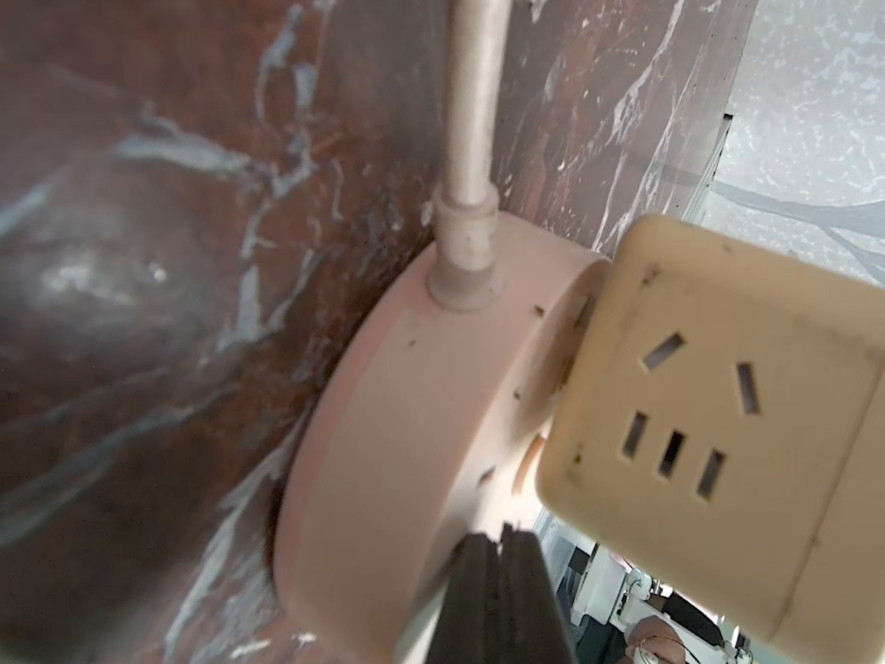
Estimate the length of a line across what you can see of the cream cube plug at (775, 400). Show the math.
Actual span ≈ 5.5 cm
Opposite edges: (694, 600), (829, 271)
Span in the image = √((829 - 694)² + (600 - 271)²) = 356 px
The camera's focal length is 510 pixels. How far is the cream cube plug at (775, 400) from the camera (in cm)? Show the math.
Depth = focal length × actual span / span in the image = 510 × 5.5 / 356 = 7.9 cm
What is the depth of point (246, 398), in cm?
7.4
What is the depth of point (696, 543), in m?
0.082
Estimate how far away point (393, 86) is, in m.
0.078
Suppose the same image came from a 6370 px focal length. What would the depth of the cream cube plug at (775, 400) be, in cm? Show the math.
Depth = focal length × actual span / span in the image = 6370 × 5.5 / 356 = 98.4 cm
